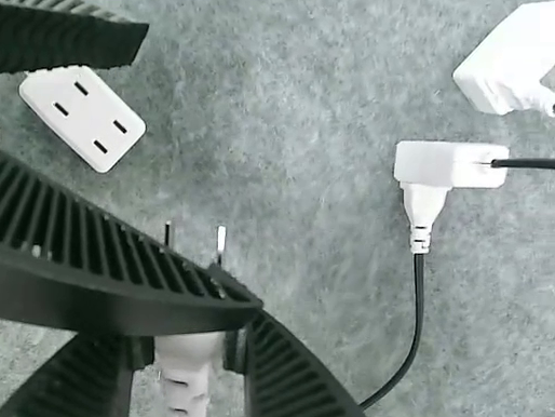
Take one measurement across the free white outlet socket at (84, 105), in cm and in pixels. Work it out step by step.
True size ≈ 3.0 cm
Edge pixels: (56, 134), (106, 84)
Apparent size = sqrt((106 - 56)^2 + (134 - 84)^2) = 71 px
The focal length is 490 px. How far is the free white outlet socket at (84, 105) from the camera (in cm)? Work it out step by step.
Distance from the camera = focal length * true size / apparent size = 490 * 3.0 / 71 = 20.7 cm
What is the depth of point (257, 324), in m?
0.118
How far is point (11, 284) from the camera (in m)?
0.074
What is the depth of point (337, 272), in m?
0.267
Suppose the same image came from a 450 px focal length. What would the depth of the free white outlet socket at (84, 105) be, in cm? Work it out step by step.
Distance from the camera = focal length * true size / apparent size = 450 * 3.0 / 71 = 19.0 cm
